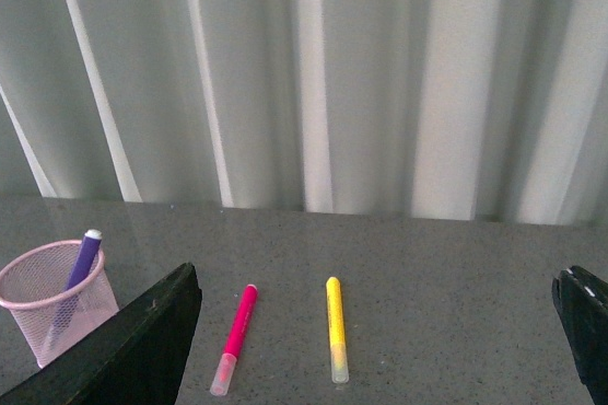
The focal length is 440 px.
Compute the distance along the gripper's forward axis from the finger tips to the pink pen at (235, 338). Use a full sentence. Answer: The pink pen at (235, 338) lies ahead of the gripper tips, along the gripper axis, by 0.221 m.
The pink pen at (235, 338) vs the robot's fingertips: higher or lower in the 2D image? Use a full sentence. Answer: In the 2D image, the pink pen at (235, 338) appears lower than the robot's fingertips.
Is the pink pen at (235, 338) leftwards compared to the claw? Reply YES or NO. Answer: YES
